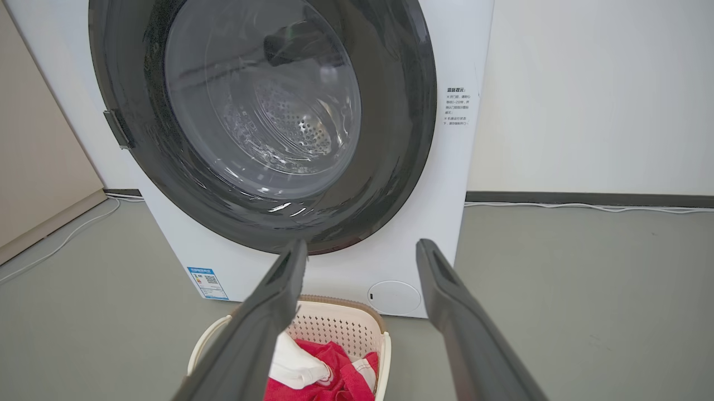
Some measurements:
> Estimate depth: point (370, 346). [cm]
47.8
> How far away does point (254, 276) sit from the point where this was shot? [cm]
58.2
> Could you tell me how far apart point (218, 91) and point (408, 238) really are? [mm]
393
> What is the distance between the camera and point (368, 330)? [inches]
18.7
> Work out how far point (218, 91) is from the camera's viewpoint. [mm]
423
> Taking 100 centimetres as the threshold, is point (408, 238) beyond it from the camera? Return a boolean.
false
